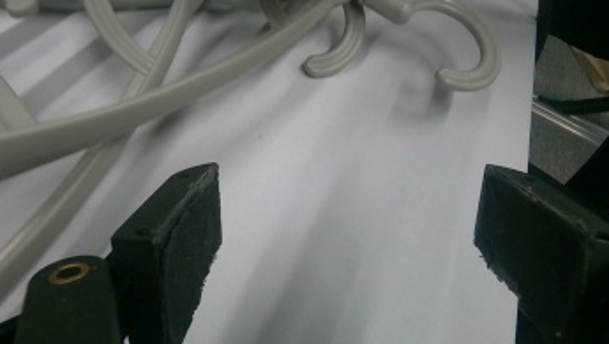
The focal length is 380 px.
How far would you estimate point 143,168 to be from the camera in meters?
0.154

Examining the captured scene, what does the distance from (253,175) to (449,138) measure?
0.108 m

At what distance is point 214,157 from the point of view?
164mm

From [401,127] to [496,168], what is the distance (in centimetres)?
10.6

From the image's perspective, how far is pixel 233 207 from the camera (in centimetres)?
15.4

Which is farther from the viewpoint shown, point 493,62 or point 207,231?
point 493,62

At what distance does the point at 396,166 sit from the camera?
0.185 meters

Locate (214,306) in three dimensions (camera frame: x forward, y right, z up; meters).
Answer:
(0.134, -0.031, -0.046)

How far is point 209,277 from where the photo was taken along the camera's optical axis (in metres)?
0.138

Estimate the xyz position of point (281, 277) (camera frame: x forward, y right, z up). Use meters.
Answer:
(0.144, -0.008, -0.040)

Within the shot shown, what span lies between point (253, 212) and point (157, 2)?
0.407 ft

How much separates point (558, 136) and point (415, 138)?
1324 mm

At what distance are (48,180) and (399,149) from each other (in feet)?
0.494

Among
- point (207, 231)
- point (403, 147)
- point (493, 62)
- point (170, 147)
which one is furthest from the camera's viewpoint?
point (493, 62)

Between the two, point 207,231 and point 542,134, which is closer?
point 207,231

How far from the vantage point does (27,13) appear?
17.3 cm

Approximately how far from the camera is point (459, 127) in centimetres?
20.9

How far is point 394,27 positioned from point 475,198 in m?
0.123

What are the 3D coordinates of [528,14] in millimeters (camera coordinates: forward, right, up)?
(288, 175, 122)

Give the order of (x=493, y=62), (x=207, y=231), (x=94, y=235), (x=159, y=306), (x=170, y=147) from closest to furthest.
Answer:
1. (x=159, y=306)
2. (x=207, y=231)
3. (x=94, y=235)
4. (x=170, y=147)
5. (x=493, y=62)

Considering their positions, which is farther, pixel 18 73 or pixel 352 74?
pixel 352 74

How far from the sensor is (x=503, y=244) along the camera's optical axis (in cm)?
8.9

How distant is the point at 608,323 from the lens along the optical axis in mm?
67
